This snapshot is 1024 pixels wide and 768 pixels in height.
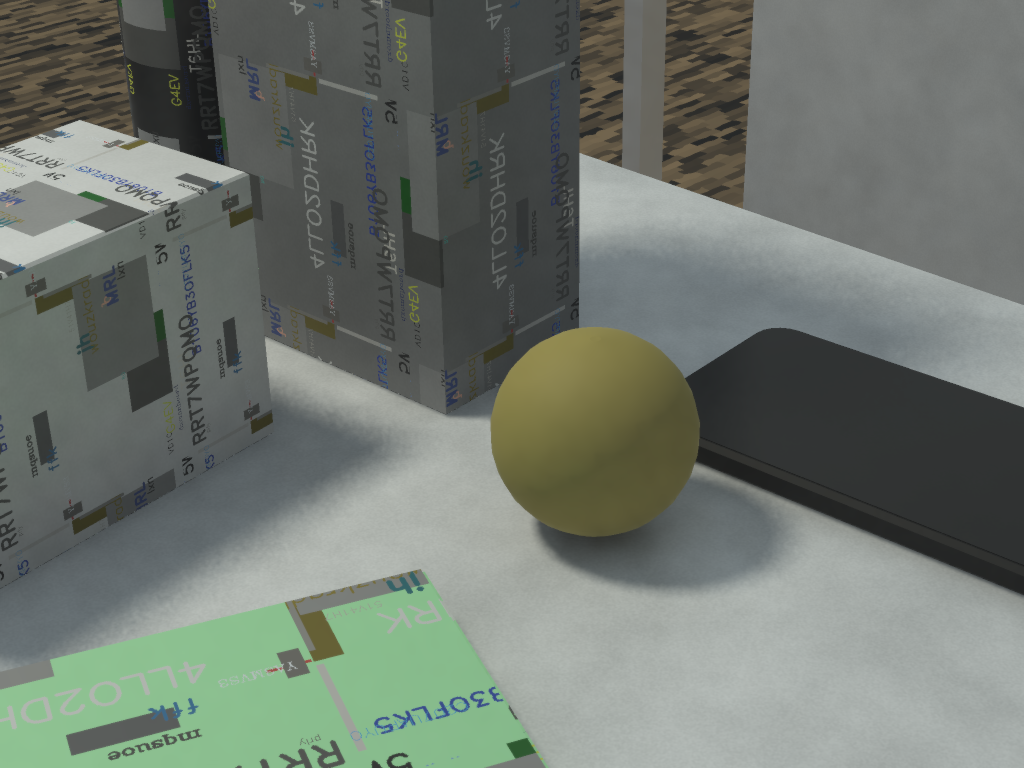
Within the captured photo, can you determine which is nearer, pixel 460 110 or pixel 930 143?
pixel 460 110

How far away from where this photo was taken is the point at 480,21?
0.468m

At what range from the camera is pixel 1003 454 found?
47.1 cm

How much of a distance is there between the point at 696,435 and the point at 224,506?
0.428ft

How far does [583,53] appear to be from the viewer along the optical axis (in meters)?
3.737

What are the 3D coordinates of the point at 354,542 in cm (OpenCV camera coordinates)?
(-4.1, 4.2, 45.4)

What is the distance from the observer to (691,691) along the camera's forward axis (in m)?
0.398

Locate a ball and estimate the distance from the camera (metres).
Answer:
[595,431], 0.421 metres

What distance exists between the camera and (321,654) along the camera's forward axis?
390mm

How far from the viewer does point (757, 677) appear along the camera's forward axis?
40.2 cm

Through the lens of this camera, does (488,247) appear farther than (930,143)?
No

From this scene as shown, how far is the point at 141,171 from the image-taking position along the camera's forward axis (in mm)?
465

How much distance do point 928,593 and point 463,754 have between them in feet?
0.446

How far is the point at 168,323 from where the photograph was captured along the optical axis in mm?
457

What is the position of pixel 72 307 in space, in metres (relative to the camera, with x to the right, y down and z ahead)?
(-0.109, -0.019, 0.429)

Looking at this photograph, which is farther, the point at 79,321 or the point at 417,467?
the point at 417,467

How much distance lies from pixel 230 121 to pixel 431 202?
8.4 centimetres

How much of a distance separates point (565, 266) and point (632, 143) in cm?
192.7
